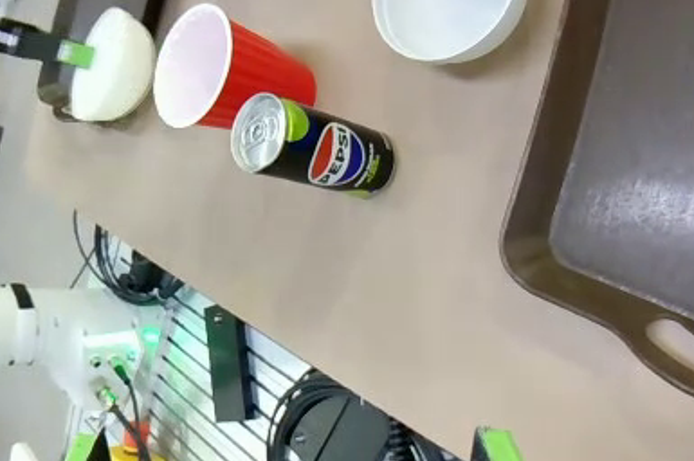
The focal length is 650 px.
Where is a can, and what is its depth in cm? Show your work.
Position in the image: (292, 141)
Edge pixels: (306, 182), (321, 111)
Apparent size = √((321 - 306)² + (182 - 111)²) = 73 px
Real size ≈ 4.7 cm
Distance from the camera = focal length · real size / apparent size = 650 · 4.7 / 73 = 41.8 cm
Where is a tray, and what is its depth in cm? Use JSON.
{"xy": [684, 191], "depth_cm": 31.7}
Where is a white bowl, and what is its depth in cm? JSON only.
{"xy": [447, 2], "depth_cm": 43.7}
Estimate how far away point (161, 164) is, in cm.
69.4
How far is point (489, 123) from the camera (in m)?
0.414
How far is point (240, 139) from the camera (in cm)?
41.1
